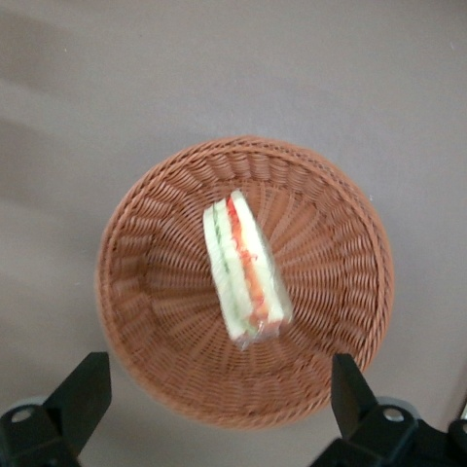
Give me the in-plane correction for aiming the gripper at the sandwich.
right by 0.7 cm, up by 0.1 cm
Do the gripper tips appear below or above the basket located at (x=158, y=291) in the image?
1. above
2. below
2
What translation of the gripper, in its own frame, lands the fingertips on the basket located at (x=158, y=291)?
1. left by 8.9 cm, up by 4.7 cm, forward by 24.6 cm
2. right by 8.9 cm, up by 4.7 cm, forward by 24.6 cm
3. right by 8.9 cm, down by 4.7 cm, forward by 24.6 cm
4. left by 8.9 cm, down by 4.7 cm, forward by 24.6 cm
4
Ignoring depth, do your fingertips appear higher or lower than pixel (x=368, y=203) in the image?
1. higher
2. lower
2
